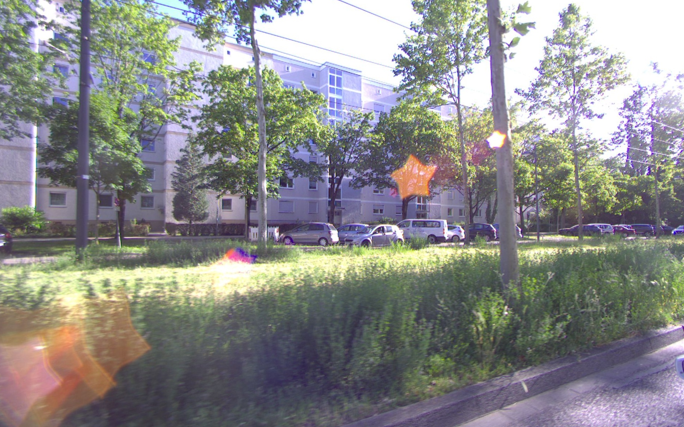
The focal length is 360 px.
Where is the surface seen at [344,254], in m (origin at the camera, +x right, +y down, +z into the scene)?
(0.10, 1.44, 13.12)

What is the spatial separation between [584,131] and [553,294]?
5609 cm

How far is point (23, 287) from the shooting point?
22.0 ft

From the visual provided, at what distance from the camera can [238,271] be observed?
9.07 meters

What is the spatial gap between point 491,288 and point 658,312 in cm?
242

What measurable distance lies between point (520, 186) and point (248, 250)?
3519 centimetres

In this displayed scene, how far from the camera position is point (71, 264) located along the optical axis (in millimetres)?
9693

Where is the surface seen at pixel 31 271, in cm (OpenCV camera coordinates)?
(-751, 136, 878)

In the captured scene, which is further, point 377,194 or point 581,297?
point 377,194

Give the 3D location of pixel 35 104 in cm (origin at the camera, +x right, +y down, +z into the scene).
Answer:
(-1701, -581, 2013)

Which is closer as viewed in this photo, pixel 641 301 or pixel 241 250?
pixel 641 301

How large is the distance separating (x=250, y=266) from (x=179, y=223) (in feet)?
80.1

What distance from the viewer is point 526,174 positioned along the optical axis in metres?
37.6

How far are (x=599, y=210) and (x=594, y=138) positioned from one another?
2545cm

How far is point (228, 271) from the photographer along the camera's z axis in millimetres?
9168

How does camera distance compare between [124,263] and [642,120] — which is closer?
[124,263]

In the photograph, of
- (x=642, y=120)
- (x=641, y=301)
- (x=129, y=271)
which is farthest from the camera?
(x=642, y=120)

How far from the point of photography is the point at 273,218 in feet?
141

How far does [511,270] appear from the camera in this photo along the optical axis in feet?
15.0

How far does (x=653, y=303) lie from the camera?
5.39m

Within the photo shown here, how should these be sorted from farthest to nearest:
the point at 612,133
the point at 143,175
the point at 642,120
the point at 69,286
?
1. the point at 612,133
2. the point at 642,120
3. the point at 143,175
4. the point at 69,286

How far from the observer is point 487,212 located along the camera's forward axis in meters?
55.9

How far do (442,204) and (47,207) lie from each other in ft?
164
